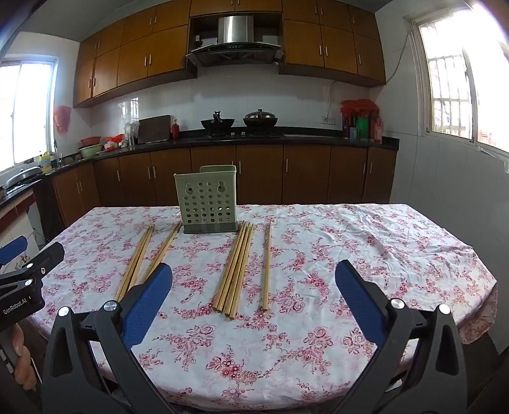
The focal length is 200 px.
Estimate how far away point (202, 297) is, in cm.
27.1
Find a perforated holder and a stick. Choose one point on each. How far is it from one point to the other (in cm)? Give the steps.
Perforated holder: at (207, 197), depth ~ 42.0 cm
Stick: at (226, 269), depth ~ 32.9 cm
Offset in the image plane ~ 14.0 cm
Depth offset = 42.0 - 32.9 = 9.1 cm
Total distance = sqrt(offset in the image plane**2 + depth offset**2) = sqrt(14.0**2 + 9.1**2) = 16.7 cm
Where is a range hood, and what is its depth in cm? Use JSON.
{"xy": [235, 48], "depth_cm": 131.3}
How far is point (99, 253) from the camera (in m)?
0.343
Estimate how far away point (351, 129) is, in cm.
177.9
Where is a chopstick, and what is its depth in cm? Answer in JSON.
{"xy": [232, 312], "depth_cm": 24.2}
